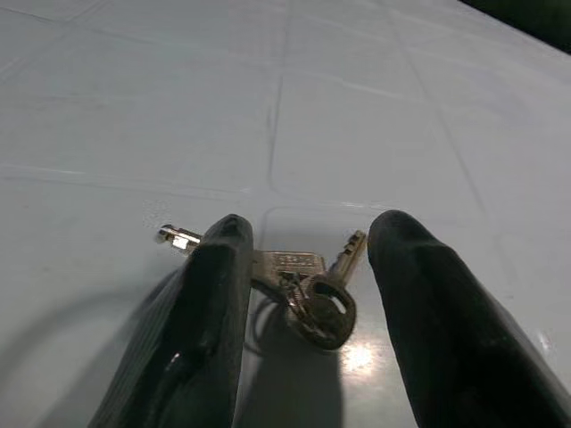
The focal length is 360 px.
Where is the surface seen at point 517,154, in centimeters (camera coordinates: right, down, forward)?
(15.6, -3.5, 24.4)

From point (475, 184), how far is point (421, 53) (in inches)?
7.51

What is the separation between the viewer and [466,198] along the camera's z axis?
185 millimetres

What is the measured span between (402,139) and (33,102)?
177 mm

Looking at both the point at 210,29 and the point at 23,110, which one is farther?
the point at 210,29

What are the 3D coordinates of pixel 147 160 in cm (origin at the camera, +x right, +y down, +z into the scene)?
(-5.2, -1.7, 13.5)

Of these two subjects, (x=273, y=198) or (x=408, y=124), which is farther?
(x=408, y=124)

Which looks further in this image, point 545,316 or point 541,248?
point 541,248

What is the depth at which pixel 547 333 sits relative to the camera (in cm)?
13.6

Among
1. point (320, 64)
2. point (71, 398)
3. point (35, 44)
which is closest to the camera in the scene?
point (71, 398)

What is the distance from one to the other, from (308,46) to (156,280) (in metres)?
0.213

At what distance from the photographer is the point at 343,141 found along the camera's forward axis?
186mm

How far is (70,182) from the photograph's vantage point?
11.8 centimetres

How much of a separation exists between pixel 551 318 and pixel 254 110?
15.6 cm

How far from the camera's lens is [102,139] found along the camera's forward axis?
0.135 m

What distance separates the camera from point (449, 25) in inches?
18.21

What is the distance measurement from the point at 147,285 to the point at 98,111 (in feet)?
0.269

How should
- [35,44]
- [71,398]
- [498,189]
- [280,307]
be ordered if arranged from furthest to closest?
[498,189]
[35,44]
[280,307]
[71,398]

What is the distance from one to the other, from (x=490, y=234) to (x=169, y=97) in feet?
0.531

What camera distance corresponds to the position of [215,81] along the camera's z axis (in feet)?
0.616

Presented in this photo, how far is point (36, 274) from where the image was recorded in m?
0.096

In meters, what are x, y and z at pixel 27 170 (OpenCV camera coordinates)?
(-0.083, -0.011, 0.116)

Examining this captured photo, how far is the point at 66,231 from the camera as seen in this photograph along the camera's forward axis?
106 mm
